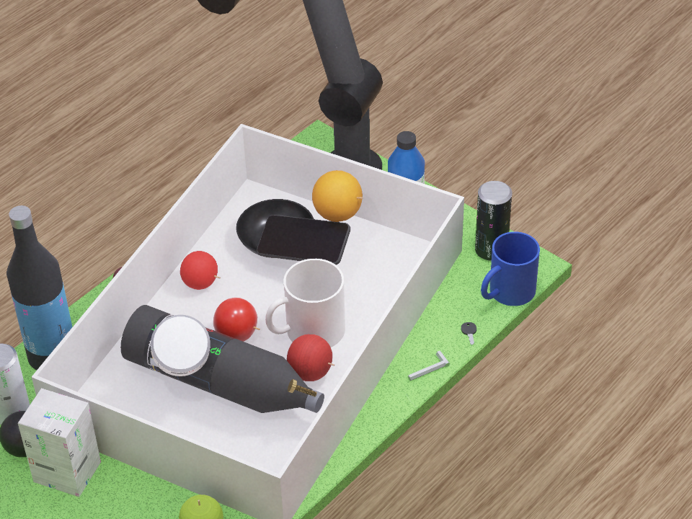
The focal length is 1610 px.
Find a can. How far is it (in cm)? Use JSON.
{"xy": [180, 345], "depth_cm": 230.8}
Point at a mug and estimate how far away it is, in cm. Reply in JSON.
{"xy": [512, 269], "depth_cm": 245.7}
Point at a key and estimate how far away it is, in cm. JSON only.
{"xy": [469, 331], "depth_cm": 247.6}
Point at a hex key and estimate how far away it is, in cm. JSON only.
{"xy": [432, 367], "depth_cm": 242.0}
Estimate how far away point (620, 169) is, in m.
3.665
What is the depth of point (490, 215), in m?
2.506
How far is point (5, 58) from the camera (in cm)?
399.1
